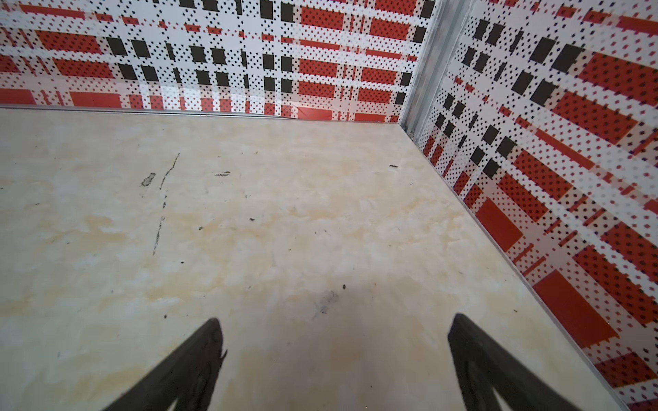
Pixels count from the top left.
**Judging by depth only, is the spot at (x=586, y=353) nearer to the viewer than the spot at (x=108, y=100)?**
yes

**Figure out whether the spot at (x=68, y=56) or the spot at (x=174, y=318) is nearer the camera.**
the spot at (x=174, y=318)

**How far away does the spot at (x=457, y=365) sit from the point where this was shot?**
0.079 m

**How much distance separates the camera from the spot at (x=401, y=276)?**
0.217 m

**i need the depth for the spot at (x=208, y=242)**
0.213 m

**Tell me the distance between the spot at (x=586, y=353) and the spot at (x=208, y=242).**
0.395 m

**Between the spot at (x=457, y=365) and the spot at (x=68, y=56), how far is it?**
0.563 m

